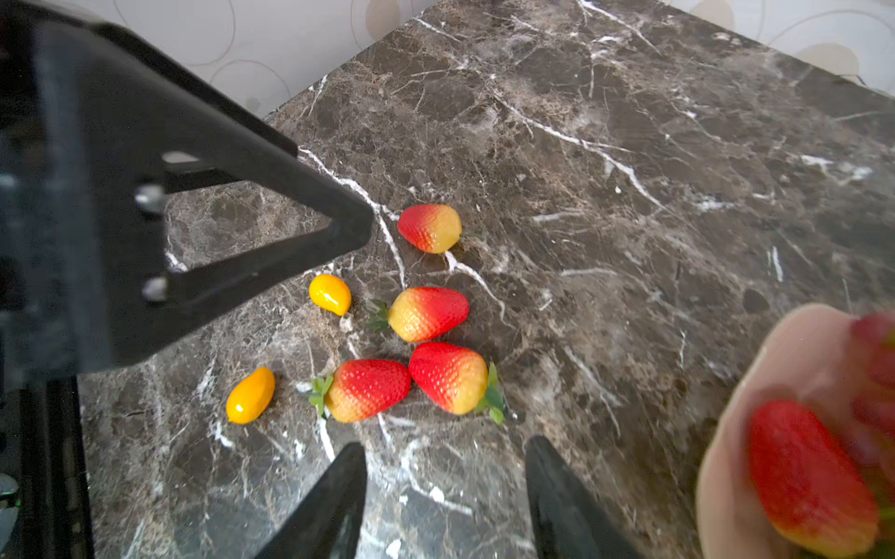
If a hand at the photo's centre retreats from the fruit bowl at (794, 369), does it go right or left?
left
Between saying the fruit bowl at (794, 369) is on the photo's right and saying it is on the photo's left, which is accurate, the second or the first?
the first
